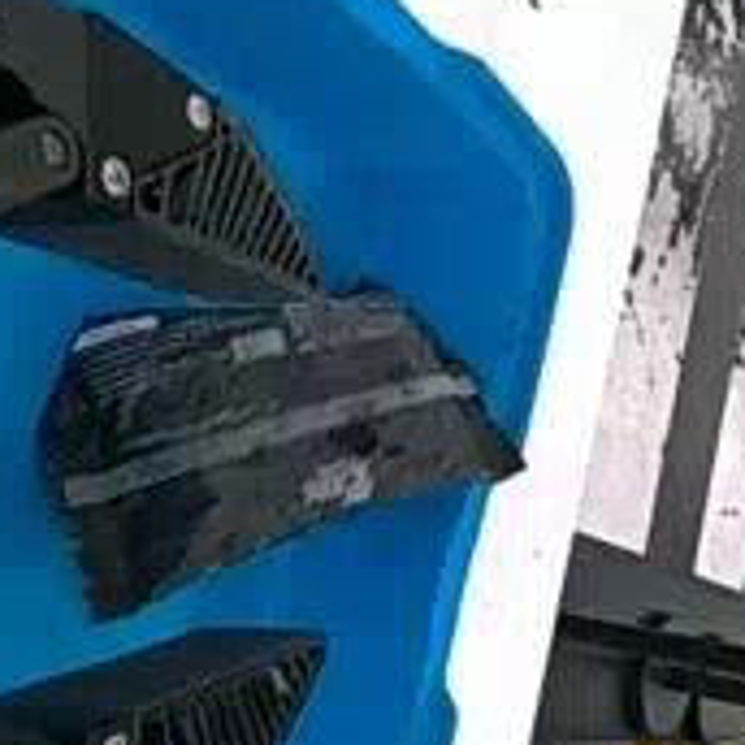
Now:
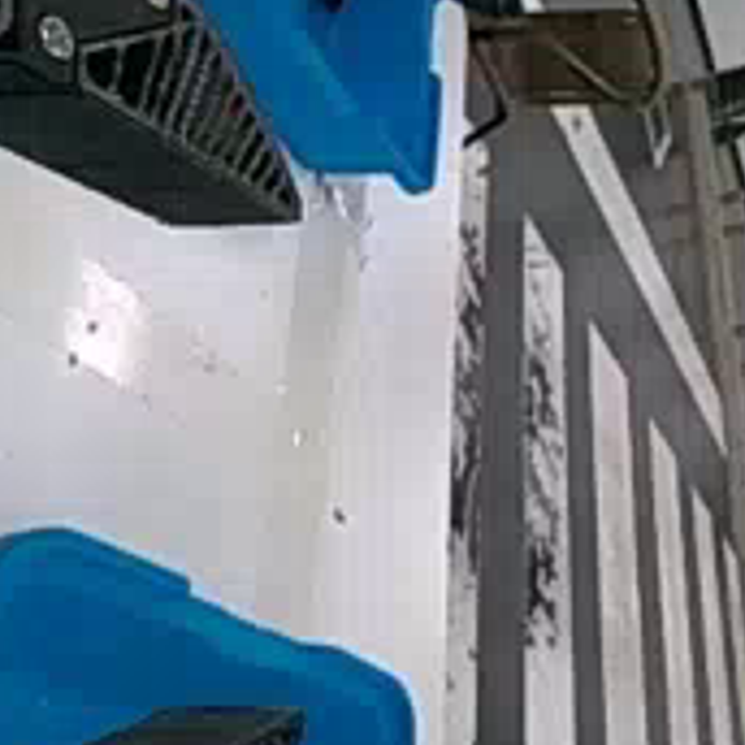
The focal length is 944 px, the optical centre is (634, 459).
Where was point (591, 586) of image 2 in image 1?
out of view
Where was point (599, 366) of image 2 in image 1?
out of view
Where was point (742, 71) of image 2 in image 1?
out of view
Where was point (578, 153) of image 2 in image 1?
out of view
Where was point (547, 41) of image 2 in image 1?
out of view
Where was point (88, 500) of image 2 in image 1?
out of view
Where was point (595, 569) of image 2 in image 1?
out of view
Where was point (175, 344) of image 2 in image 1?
out of view
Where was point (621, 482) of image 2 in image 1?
out of view
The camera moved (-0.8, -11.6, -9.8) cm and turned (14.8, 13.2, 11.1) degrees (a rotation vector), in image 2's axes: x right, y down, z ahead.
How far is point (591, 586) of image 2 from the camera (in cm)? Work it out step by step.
Same point in image 1: out of view, so can't triangulate
Depth by eye: about 348.6 cm
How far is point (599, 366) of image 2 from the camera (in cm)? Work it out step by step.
Same point in image 1: out of view, so can't triangulate
Depth by eye: about 411.7 cm
